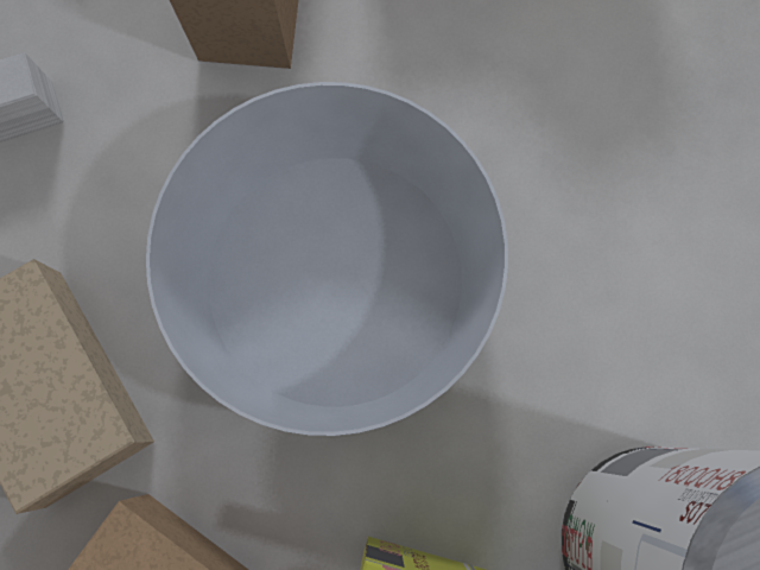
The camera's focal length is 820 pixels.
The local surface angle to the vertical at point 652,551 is 0 deg.
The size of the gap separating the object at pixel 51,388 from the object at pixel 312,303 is 0.03 m.
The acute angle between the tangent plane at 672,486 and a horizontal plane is 90 deg.
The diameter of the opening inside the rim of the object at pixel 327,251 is 0.11 m.
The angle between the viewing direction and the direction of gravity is 11 deg.
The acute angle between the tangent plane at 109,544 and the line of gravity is 90 deg.
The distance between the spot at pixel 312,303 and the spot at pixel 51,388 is 0.09 m.
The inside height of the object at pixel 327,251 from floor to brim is 0.05 m.
